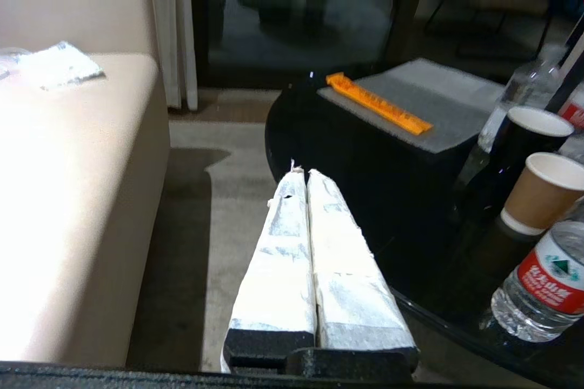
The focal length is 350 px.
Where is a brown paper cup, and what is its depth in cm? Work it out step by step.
Pixel: (553, 181)
Endpoints: (532, 235), (568, 158)
Size in the image = √((568 − 532)² + (235 − 158)²) = 85 px
Physical size ≈ 11.4 cm
Distance = focal length × physical size / size in the image = 350 × 11.4 / 85 = 46.9 cm
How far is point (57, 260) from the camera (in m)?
0.40
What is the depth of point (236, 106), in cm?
162.5
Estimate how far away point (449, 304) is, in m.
0.39
